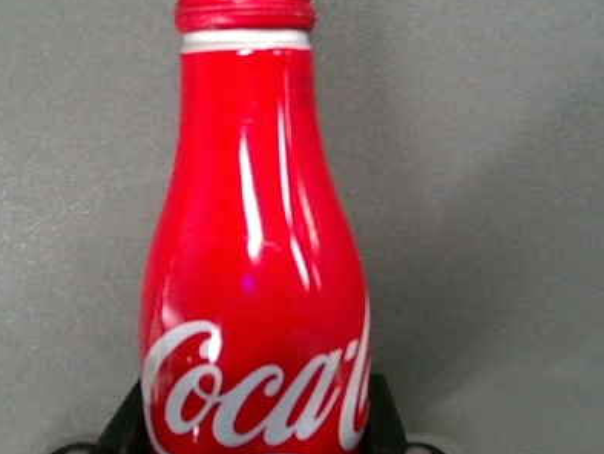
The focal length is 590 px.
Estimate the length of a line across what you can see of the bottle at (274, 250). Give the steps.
Physical size ≈ 4.1 cm
Opposite edges: (151, 250), (354, 250)
Apparent size = 354 - 151 = 203 px
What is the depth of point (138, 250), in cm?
15.7
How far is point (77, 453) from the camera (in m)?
0.108
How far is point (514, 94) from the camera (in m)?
0.147
